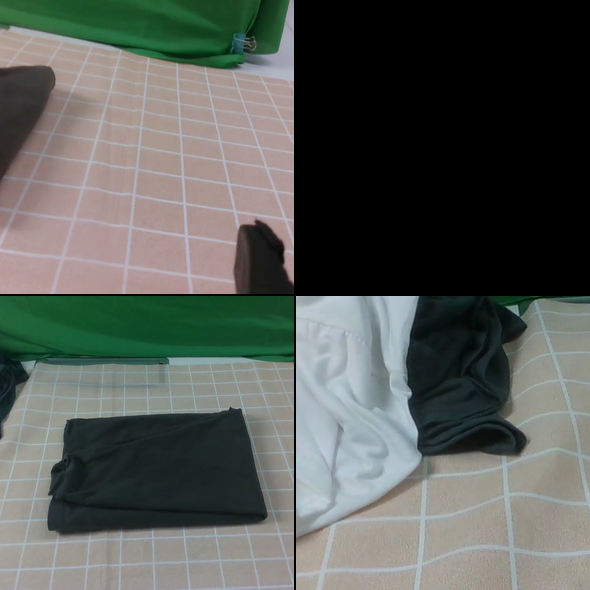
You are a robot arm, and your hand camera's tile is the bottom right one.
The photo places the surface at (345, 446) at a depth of 17 inches.
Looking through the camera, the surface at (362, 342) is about 18 inches away.
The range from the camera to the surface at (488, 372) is 20 inches.
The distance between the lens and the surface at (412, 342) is 19 inches.
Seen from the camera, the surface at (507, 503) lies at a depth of 15 inches.
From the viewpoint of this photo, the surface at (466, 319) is 21 inches away.
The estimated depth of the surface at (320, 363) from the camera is 18 inches.
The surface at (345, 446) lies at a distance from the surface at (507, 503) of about 4 inches.
